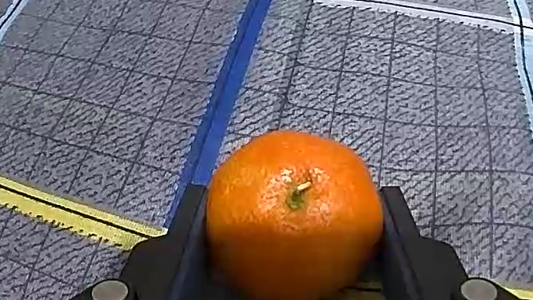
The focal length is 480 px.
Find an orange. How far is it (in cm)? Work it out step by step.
Position in the image: (291, 203)
Opposite edges: (206, 219), (381, 219)
Size in the image = 381 - 206 = 175 px
Real size ≈ 3.8 cm
Distance from the camera = focal length · real size / size in the image = 480 · 3.8 / 175 = 10.4 cm
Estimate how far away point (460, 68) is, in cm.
16.1
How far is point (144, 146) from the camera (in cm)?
14.1
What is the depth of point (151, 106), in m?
0.151
